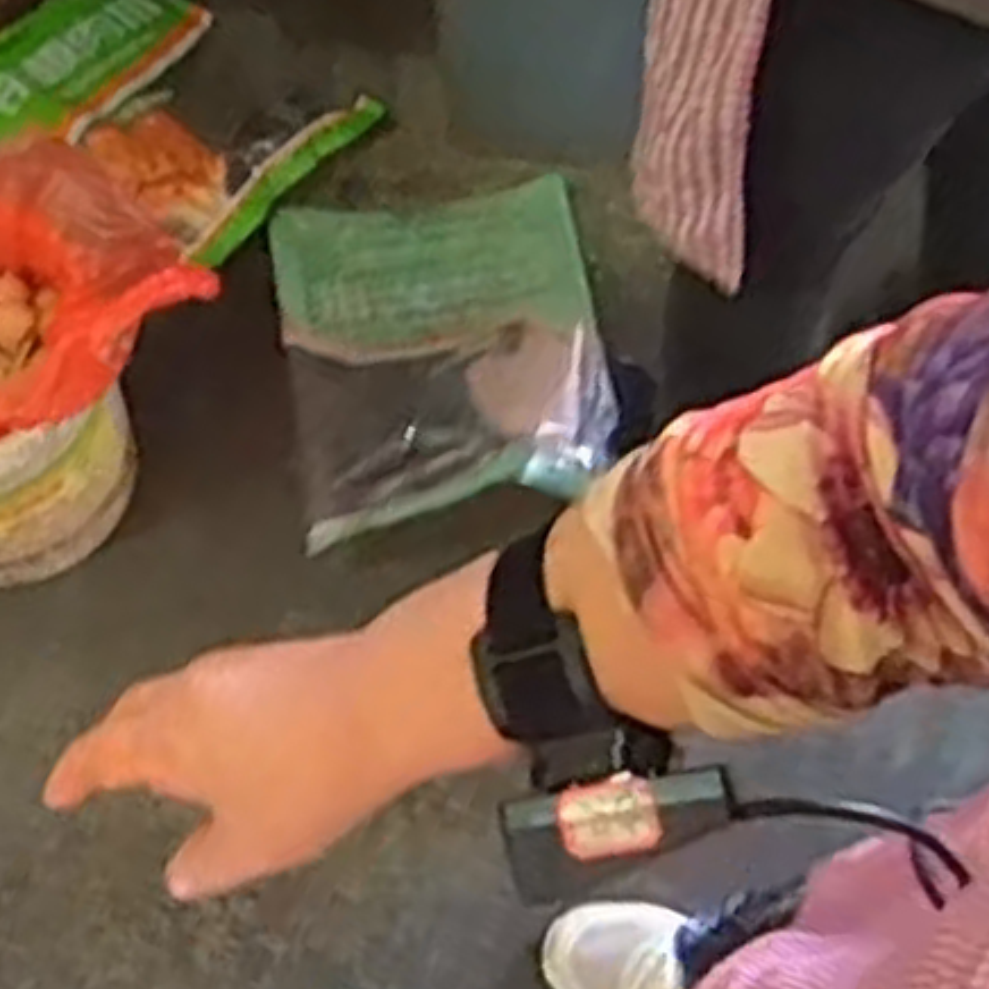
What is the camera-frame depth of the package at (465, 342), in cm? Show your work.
Opposite edges: (294, 208), (337, 550)
Physical size parallel to the image plane ~ 32.2 cm
Size in the image = sqrt((337 - 294)**2 + (550 - 208)**2) = 345 px
Focal length ~ 1570 px
Distance from the camera = focal length * physical size / size in the image = 1570 * 32.2 / 345 = 146.5 cm
